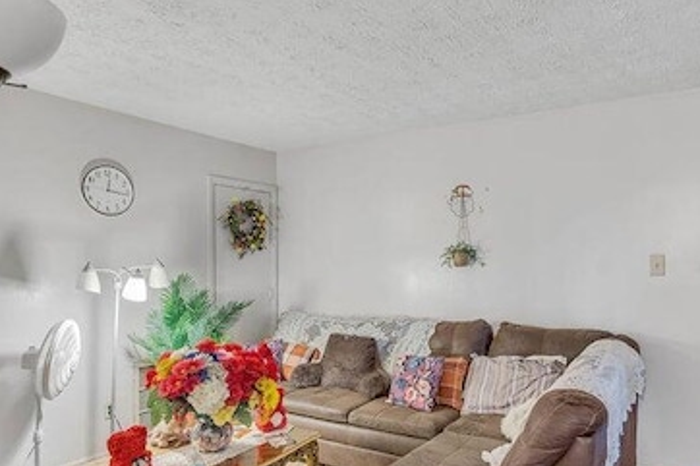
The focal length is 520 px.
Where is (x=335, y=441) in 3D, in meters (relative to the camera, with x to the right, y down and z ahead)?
(-0.08, 1.36, 3.28)

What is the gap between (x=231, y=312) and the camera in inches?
170

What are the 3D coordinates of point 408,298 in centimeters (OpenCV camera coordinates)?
(51, 56, 423)

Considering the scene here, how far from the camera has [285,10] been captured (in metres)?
2.38

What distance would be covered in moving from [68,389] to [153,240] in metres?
1.19

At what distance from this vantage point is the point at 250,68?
3.06m

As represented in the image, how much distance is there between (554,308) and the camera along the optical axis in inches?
137

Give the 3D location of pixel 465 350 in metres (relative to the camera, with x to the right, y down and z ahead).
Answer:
(0.80, 0.81, 3.41)

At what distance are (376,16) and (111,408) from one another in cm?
313

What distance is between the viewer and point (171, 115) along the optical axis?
405 cm

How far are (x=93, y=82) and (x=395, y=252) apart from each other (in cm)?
235

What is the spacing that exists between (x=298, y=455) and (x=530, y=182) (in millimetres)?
2401

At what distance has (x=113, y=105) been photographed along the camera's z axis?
12.7ft

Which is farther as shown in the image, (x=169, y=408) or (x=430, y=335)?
(x=430, y=335)

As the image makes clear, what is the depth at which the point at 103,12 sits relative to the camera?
8.22ft

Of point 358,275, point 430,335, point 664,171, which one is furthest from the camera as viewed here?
point 358,275

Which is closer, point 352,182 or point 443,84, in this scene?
point 443,84

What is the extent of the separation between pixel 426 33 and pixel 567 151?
1.56 meters

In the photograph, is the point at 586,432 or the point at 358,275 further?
the point at 358,275

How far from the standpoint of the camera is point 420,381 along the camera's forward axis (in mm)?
3274

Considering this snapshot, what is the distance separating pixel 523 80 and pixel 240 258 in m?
2.88

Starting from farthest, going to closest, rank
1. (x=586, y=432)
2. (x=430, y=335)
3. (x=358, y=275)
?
(x=358, y=275) > (x=430, y=335) > (x=586, y=432)

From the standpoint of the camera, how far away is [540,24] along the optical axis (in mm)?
2364
